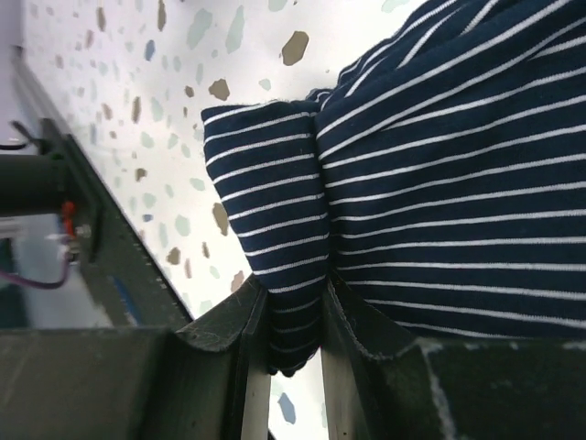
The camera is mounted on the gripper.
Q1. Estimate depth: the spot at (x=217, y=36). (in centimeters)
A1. 19.0 centimeters from the camera.

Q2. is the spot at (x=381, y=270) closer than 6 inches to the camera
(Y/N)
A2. Y

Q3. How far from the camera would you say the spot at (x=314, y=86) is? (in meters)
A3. About 0.148 meters.

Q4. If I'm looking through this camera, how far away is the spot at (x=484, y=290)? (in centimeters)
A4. About 10.4 centimeters.

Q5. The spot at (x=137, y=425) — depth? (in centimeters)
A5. 3.4 centimeters or so.

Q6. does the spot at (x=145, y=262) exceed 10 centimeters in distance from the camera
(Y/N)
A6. Y

